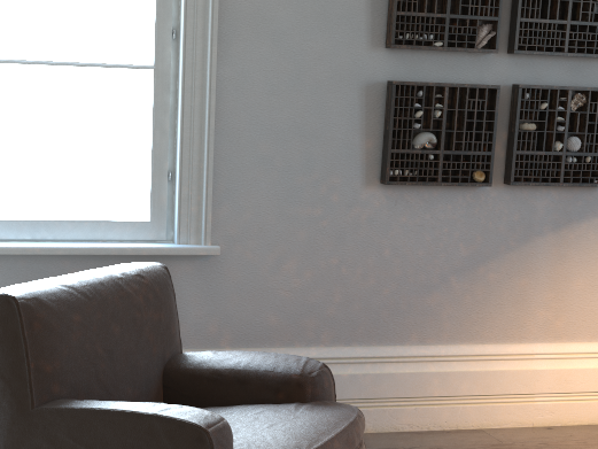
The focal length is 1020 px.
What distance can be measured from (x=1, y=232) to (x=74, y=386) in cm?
124

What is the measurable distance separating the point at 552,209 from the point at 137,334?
2.14 m

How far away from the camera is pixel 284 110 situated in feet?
13.2

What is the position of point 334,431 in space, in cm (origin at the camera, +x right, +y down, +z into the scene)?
(9, 55, 275)

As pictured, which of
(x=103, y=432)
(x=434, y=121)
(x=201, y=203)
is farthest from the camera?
(x=434, y=121)

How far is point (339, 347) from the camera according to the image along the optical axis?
13.8 ft

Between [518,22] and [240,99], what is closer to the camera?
[240,99]

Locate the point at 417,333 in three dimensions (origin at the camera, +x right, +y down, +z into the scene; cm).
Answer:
(49, 45, 432)

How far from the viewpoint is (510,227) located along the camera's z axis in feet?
14.4

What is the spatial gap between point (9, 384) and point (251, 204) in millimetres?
1605

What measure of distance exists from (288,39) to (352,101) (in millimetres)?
363

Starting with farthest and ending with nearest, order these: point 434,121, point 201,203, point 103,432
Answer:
point 434,121, point 201,203, point 103,432

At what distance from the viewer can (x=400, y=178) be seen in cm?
421

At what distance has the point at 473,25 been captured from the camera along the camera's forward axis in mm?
4211

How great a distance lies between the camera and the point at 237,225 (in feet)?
13.2

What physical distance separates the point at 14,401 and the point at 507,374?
95.7 inches

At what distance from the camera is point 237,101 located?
397 centimetres

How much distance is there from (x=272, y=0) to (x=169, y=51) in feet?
1.48

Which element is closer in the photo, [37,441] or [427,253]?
[37,441]

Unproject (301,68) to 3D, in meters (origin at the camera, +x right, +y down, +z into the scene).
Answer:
(0.01, -0.62, 4.04)

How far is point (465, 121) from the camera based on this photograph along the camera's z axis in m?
4.20

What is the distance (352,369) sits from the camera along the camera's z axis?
4219 millimetres

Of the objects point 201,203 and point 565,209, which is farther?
point 565,209
